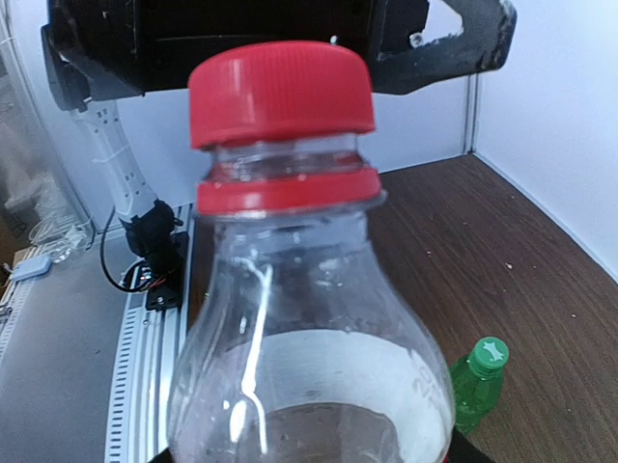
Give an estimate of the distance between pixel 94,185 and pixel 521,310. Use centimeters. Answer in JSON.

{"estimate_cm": 88.4}

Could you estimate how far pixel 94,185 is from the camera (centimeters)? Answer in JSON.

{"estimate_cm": 64.5}

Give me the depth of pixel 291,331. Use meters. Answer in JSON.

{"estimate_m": 0.059}

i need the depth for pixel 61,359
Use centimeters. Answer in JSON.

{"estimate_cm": 42.9}

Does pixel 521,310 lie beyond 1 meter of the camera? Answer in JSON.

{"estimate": false}

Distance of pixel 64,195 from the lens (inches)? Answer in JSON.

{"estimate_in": 25.0}

